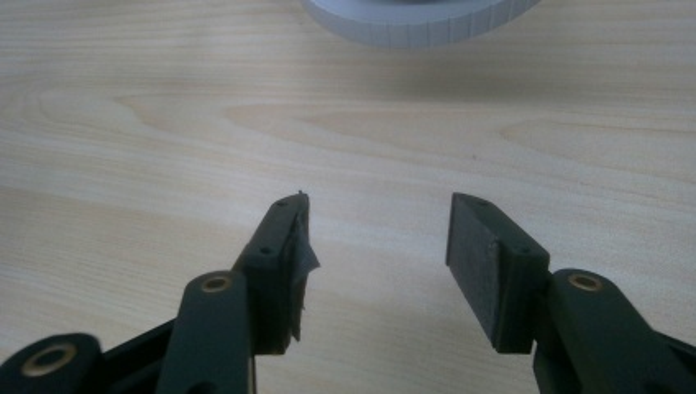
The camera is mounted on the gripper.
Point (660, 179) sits 5.4 in from the camera.
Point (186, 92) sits 8.1 in from the camera.
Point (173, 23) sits 9.1 in from the camera.
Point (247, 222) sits 6.5 in from the camera.
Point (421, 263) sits 5.7 in from the camera.
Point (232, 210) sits 6.7 in from the camera.
